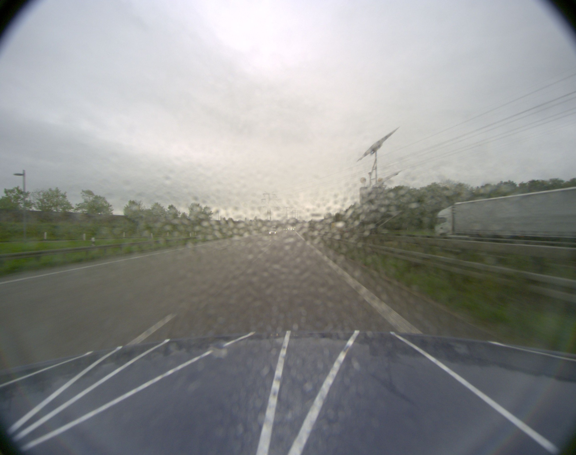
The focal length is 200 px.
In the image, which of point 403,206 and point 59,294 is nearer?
point 59,294

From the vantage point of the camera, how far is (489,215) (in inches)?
654

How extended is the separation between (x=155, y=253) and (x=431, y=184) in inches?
2874

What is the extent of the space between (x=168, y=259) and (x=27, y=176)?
17285 millimetres

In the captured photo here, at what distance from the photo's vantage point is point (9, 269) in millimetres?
9496

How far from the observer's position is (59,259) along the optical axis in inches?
474

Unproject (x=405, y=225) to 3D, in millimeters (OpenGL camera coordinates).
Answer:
(40030, 1370, -69875)

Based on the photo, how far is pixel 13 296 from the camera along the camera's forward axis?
18.8 feet

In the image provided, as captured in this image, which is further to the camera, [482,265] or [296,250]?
[296,250]

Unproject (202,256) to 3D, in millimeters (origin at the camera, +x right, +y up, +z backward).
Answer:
(-5572, -1725, -13014)

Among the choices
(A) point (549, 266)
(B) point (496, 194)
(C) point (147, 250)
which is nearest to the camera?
(A) point (549, 266)

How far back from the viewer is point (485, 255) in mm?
4029

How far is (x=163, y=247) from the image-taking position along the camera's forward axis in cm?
2037

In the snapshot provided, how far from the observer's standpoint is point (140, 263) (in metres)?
11.0

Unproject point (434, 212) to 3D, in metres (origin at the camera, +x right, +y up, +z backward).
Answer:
(42.02, 5.00, -58.58)

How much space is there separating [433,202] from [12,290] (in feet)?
255

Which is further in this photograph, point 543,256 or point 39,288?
point 39,288

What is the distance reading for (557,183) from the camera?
123ft

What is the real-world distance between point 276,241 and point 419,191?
6661cm

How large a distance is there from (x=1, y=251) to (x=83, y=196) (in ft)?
136

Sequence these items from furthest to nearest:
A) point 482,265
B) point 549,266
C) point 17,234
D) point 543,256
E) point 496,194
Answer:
point 496,194 > point 17,234 > point 482,265 > point 543,256 > point 549,266

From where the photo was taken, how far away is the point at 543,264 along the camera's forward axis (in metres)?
3.12

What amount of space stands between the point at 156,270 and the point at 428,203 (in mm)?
71402
